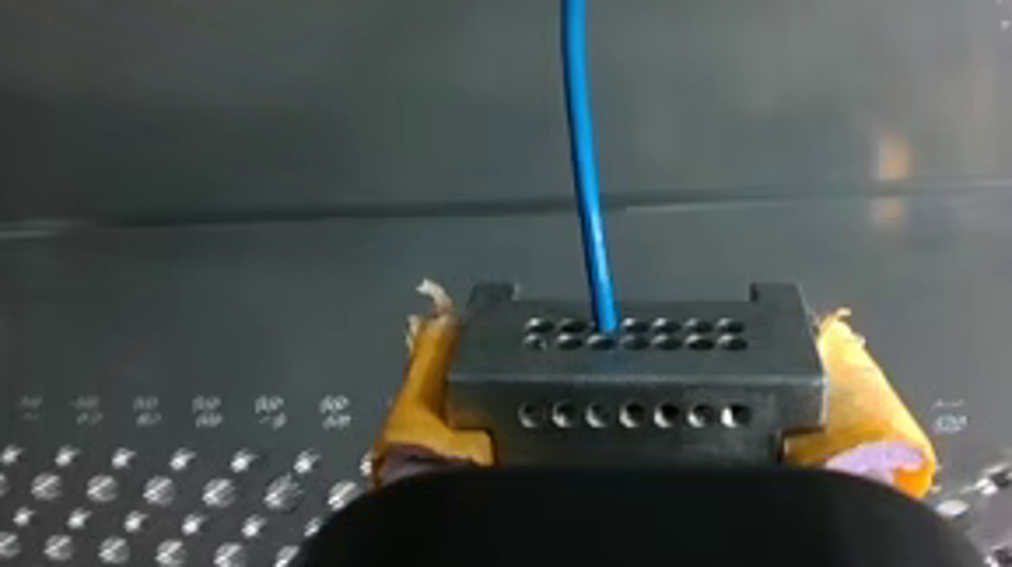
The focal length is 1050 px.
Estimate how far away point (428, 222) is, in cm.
26.9
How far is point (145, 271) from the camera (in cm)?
29.3
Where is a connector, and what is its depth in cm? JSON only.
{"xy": [639, 362], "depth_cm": 11.5}
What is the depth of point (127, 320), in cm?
29.8
